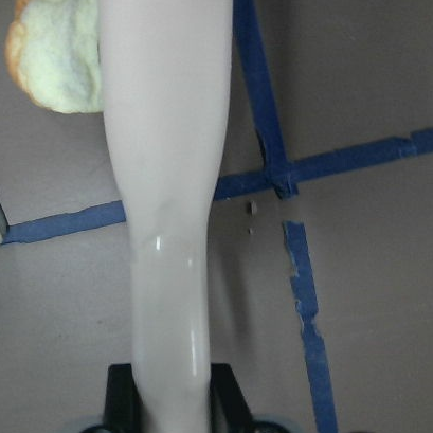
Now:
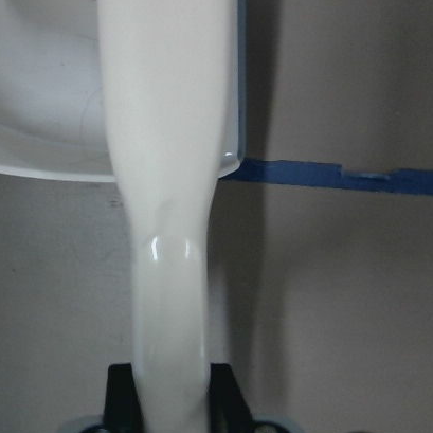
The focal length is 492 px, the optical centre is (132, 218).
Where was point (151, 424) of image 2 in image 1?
moved
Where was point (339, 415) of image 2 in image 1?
hidden
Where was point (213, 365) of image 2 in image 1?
on the gripper
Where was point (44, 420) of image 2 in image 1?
out of view
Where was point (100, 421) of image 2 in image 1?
on the gripper
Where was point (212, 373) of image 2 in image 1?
on the gripper
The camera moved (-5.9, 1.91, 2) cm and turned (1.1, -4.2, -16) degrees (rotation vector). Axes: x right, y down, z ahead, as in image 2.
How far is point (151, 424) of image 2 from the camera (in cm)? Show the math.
Same point in image 1: it moved, so can't triangulate
Depth by eye ≈ 13.9 cm
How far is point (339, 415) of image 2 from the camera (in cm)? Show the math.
Same point in image 1: hidden, so can't triangulate
Depth by eye ≈ 21.6 cm
